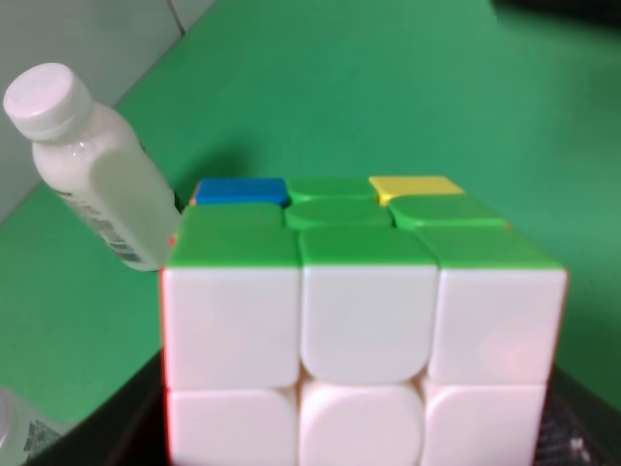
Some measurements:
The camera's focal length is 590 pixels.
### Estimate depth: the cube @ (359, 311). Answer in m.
about 0.078 meters

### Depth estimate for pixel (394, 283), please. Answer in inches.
about 3.0 inches

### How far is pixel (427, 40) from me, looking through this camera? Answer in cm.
about 48.2 centimeters

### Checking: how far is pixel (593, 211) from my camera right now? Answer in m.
about 0.374 meters

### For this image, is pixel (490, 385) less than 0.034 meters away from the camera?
no

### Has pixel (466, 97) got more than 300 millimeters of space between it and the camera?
yes

